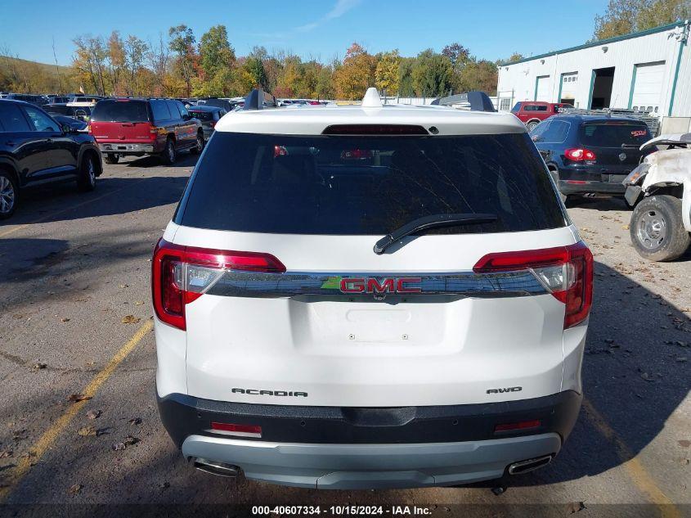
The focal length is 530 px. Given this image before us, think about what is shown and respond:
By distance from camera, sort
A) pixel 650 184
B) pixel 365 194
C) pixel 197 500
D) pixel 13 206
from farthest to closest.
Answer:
pixel 13 206 → pixel 650 184 → pixel 197 500 → pixel 365 194

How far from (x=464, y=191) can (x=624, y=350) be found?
124 inches

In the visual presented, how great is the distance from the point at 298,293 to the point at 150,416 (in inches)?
80.4

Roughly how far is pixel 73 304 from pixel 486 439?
481 cm

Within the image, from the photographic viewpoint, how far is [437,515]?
2707 millimetres

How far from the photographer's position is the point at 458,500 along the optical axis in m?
2.83

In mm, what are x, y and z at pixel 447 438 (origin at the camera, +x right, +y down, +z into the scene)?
(419, 734, 2180)

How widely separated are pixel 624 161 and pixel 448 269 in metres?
9.55

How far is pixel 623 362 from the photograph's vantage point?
4.39 metres

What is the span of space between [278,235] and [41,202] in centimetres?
1104

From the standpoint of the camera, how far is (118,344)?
466 cm

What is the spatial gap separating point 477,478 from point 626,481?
124cm

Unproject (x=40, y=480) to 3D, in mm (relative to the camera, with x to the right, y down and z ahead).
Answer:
(-1685, 1224, 2938)

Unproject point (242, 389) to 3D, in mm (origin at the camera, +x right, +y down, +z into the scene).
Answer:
(-420, 531, 2170)

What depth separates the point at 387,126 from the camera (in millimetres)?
2344

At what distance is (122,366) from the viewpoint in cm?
426

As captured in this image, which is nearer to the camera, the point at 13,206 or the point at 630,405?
the point at 630,405

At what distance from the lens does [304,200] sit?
227 centimetres

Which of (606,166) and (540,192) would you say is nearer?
(540,192)

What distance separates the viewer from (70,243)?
7.89m

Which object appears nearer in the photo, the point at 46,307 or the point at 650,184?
the point at 46,307

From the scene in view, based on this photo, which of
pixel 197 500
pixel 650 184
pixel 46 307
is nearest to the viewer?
pixel 197 500

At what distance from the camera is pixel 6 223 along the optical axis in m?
9.15
